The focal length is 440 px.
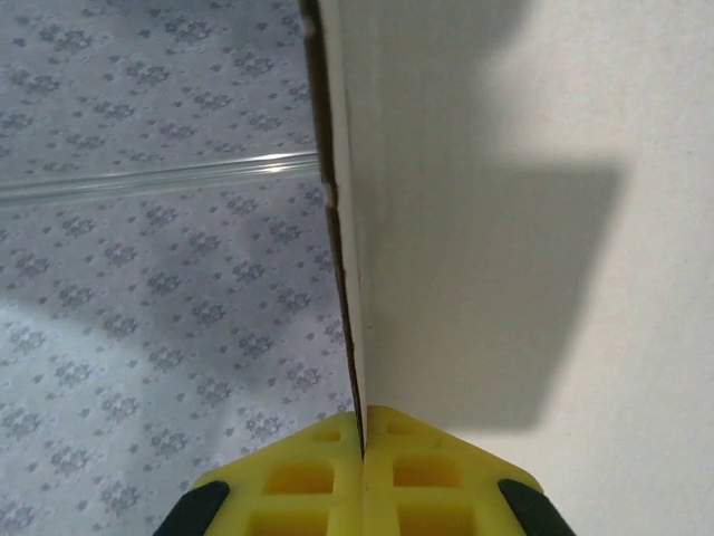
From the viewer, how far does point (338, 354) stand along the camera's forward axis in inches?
25.75

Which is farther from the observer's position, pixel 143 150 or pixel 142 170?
pixel 142 170

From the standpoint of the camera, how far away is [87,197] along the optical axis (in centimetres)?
70.8

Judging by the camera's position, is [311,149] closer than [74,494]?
No

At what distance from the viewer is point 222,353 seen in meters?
0.64

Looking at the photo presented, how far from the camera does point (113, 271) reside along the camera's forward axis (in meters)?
0.67

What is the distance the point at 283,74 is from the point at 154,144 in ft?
0.79

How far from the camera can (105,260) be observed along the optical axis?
0.68m

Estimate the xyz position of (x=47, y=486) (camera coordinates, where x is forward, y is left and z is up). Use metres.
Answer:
(0.570, 0.411, -0.288)

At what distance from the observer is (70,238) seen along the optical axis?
68.5 cm

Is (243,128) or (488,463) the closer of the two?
(488,463)

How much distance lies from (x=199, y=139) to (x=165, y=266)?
0.20 meters

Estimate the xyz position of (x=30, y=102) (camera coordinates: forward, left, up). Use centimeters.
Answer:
(54.6, 41.5, 21.1)

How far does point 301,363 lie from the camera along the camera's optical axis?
0.65 metres

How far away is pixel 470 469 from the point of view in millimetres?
67

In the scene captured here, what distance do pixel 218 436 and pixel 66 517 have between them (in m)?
0.21

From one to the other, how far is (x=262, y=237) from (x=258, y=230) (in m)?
0.01

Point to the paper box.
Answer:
[524, 279]
